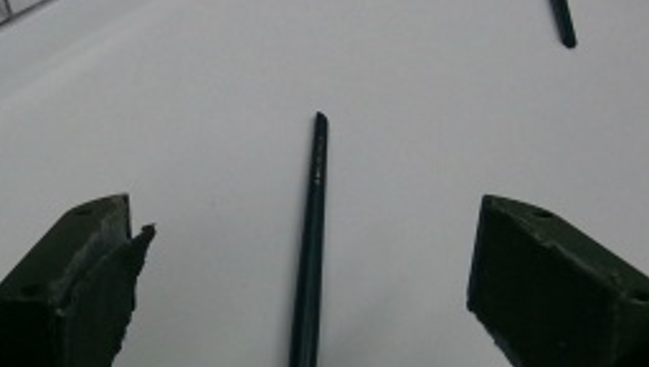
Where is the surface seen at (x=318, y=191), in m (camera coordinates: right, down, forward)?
(-0.003, 0.003, 0.195)

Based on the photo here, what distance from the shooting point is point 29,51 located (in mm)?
221

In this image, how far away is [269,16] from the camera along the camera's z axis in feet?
0.851

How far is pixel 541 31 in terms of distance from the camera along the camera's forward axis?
28.2 cm

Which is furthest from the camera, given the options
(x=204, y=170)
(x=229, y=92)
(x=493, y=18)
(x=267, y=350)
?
(x=493, y=18)

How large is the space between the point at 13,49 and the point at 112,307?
0.188 m

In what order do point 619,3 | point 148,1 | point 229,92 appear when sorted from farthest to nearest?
point 619,3 > point 148,1 > point 229,92

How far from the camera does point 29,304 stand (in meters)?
0.062

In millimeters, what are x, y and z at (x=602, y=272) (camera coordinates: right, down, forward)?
(37, 12, 78)

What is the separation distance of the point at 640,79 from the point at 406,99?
113mm

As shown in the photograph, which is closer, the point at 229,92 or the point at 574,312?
the point at 574,312

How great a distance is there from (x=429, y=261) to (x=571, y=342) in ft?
0.358

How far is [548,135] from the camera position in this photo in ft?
0.777

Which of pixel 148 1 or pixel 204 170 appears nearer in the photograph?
pixel 204 170

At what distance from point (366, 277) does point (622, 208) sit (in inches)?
4.15

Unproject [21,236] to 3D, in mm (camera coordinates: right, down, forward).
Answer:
(-99, 17, 168)

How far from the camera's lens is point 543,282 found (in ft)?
0.283

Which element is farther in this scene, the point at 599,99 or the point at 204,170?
the point at 599,99

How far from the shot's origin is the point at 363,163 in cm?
21.1

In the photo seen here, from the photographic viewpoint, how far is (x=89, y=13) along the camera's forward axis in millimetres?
242

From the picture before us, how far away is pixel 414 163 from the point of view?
0.707ft

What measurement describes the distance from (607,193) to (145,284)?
0.173 metres

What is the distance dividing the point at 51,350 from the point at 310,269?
0.115 meters
